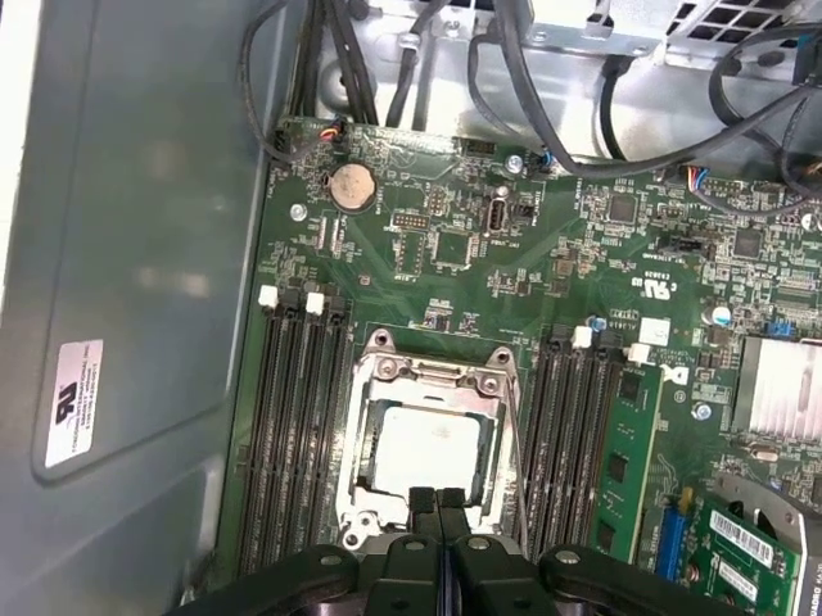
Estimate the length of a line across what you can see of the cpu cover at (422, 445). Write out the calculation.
Physical size ≈ 7.6 cm
Endpoints: (345, 436), (512, 457)
Apparent size = √((512 − 345)² + (457 − 436)²) = 168 px
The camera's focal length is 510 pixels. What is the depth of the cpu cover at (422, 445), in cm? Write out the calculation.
Depth = focal length × physical size ÷ apparent size = 510 × 7.6 ÷ 168 = 23.1 cm
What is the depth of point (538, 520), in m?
0.231
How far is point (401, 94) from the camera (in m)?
0.245
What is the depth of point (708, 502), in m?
0.206
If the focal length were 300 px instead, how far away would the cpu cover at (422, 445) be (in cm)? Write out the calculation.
Depth = focal length × physical size ÷ apparent size = 300 × 7.6 ÷ 168 = 13.6 cm
